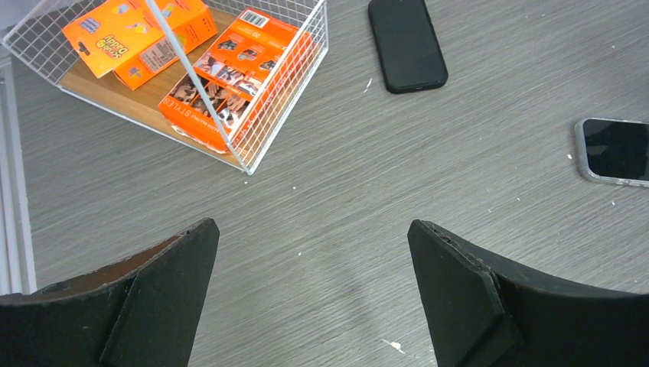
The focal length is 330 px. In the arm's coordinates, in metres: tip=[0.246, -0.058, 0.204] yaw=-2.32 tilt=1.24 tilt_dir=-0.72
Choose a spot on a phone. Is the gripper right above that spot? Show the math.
Phone: pixel (413, 65)
Spot straight below the gripper: (333, 273)
Gap right in the picture ≈ 0.102 m
Gap up in the picture ≈ 0.248 m
Picture right, in the arm's axes = (cos(yaw), sin(yaw)) = (cos(-2.32), sin(-2.32)) = (-0.681, -0.732)
Picture up, in the arm's axes = (-sin(yaw), cos(yaw)) = (0.732, -0.681)
Move = gap right × picture right + gap up × picture up = 0.102 × (-0.681, -0.732) + 0.248 × (0.732, -0.681) = (0.112, -0.244) m
New position = tip + move = (0.246, -0.058) + (0.112, -0.244) = (0.358, -0.302) m
Length of the move = √(0.112² + (-0.244)²) = 0.268 m
Lined up (within 0.02 m)? 0.268 ≥ 0.02, so no
